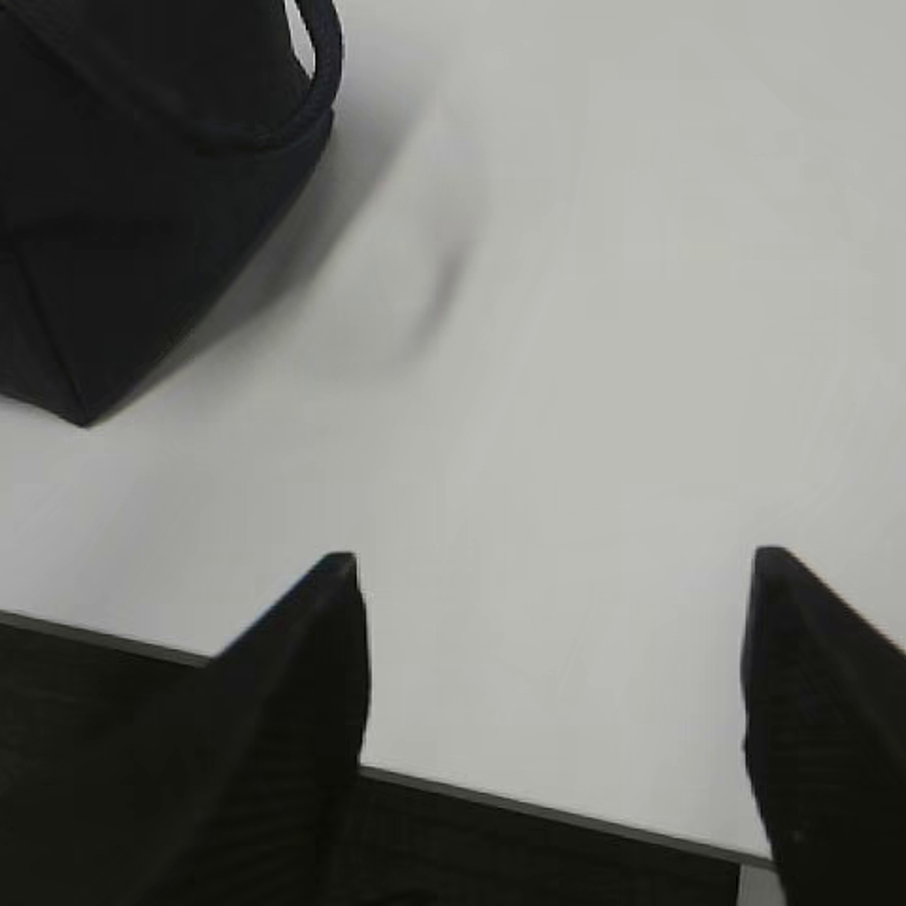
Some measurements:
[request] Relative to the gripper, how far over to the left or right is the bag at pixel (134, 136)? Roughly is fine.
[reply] left by 15 centimeters
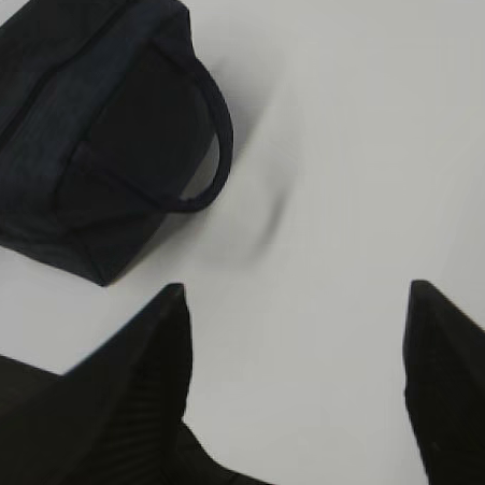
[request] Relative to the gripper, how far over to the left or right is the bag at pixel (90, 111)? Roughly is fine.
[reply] left by 14 centimeters
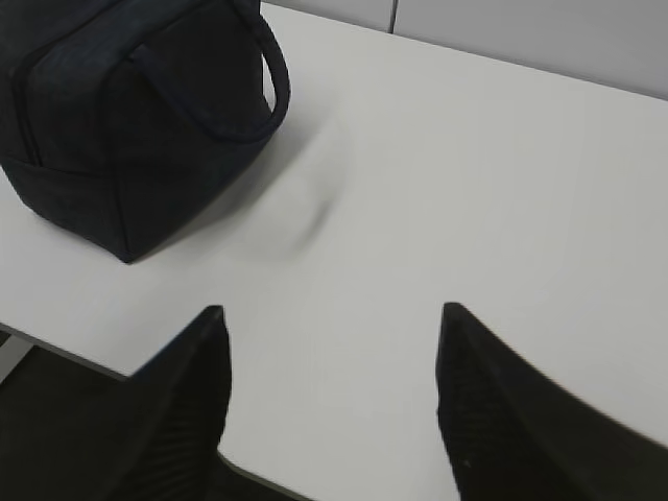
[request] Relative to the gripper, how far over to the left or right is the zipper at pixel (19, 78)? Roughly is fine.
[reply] left by 20 centimeters
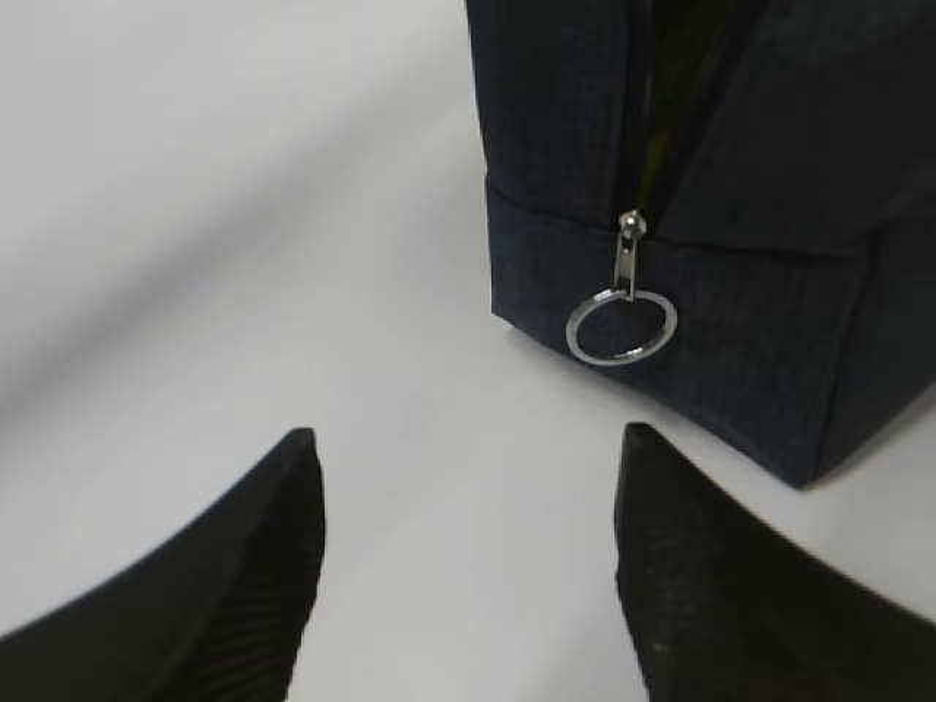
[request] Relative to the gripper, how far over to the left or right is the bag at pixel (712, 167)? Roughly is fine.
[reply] right by 6 centimeters
